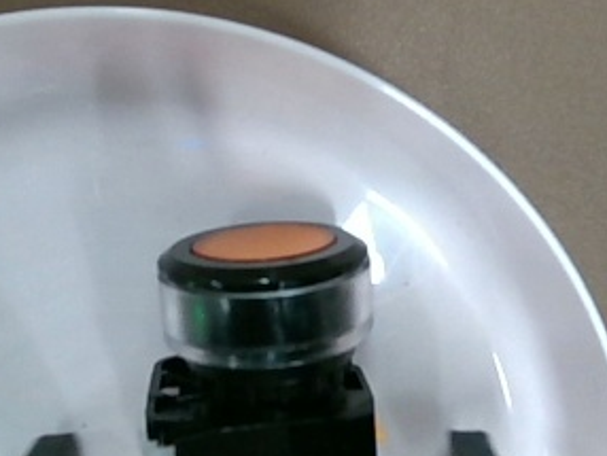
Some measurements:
depth of the spot at (192, 410)
Answer in inches.
5.2 inches.
camera to the spot at (319, 440) distance pls
Answer in inches.
5.1 inches.
Tell me the distance from the viewpoint to the spot at (351, 183). Answer in inches.
5.8 inches.
Estimate depth: the spot at (510, 435). Answer in inches.
6.2 inches.
Tell me the distance from the camera to the spot at (546, 130). Answer in inches.
5.8 inches.
What distance separates the spot at (389, 234) from the camera? Answer in inches.
5.9 inches.
